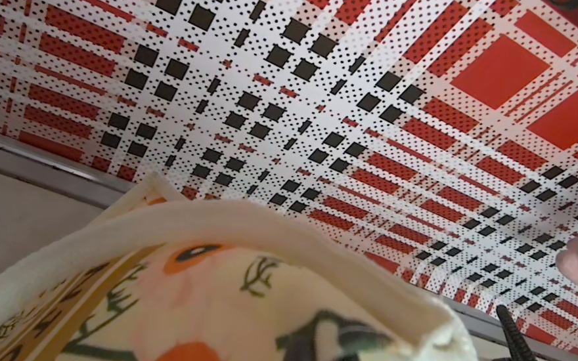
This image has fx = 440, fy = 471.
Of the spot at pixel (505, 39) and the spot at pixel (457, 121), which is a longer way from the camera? The spot at pixel (457, 121)
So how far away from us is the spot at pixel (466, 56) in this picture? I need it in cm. 40.9 cm
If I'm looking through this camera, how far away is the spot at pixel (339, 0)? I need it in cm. 37.1 cm
